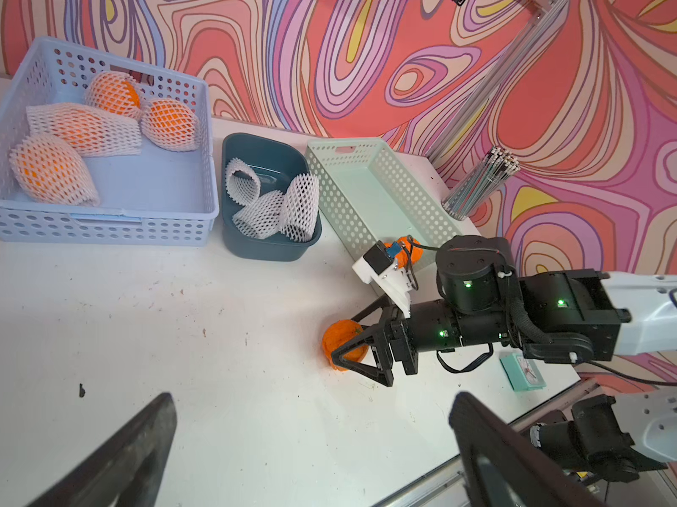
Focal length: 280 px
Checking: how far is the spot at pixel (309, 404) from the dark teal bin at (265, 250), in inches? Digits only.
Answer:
8.3
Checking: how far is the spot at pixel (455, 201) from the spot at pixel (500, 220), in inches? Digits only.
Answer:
6.1
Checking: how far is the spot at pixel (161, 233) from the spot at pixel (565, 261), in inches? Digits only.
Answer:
34.5
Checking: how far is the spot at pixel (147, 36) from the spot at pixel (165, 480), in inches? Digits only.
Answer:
25.9
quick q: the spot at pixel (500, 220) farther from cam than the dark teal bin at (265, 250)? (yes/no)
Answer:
Yes
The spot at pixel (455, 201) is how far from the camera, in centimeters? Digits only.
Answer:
82.3
